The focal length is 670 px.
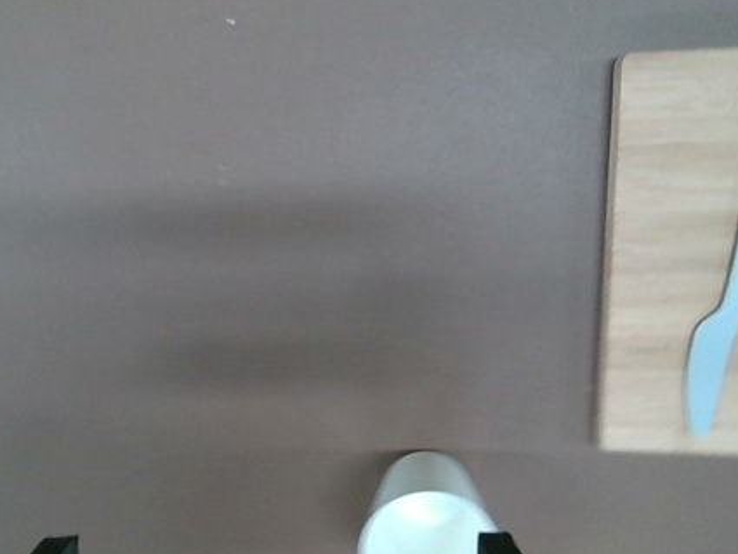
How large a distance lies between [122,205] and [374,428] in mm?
224

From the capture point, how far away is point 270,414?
1.485ft

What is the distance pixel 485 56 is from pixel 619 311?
173 millimetres

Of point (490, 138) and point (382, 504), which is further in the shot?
point (490, 138)

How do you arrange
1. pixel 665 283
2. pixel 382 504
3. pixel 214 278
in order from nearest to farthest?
1. pixel 382 504
2. pixel 665 283
3. pixel 214 278

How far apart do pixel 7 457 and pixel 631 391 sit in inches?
17.04

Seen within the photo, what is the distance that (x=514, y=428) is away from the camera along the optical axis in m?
0.44

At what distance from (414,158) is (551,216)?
0.299ft

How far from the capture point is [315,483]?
0.46 m

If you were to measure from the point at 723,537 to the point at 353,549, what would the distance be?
9.59 inches

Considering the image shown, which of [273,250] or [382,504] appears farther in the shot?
[273,250]

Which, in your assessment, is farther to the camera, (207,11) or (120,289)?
(120,289)

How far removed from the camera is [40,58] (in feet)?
1.39

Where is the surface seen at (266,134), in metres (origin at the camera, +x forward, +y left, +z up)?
(0.424, 0.065, 0.090)

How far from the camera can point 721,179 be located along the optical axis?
15.76 inches

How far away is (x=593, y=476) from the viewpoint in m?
0.45

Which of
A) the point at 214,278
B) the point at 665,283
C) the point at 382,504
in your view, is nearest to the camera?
the point at 382,504

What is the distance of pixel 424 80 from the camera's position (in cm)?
41.3

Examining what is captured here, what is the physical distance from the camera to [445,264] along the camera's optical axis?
0.43m

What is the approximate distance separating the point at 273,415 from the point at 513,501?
0.17m

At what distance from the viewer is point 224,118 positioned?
0.42m

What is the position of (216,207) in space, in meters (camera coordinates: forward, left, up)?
(0.433, 0.099, 0.045)

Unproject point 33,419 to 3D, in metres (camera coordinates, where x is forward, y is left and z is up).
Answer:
(0.464, 0.241, -0.102)
